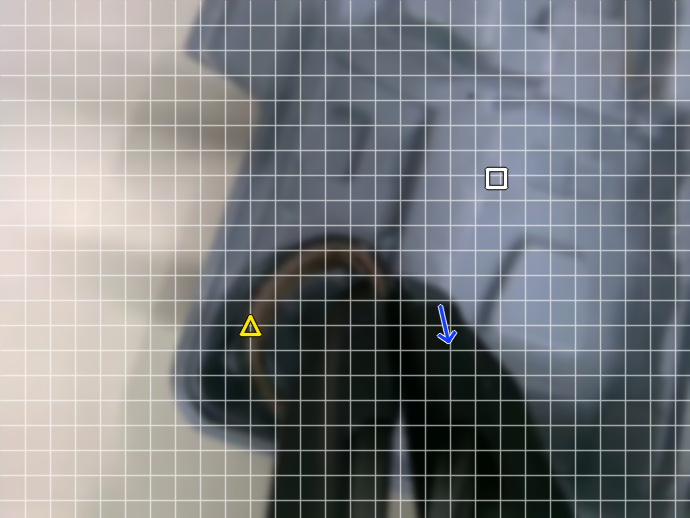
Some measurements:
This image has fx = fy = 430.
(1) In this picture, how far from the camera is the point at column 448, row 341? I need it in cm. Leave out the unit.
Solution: 6.8
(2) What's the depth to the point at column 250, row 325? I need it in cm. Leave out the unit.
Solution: 9.9
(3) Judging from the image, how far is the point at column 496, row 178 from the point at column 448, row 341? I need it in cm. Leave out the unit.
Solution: 7.0
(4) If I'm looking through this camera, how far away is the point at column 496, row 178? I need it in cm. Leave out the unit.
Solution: 12.1
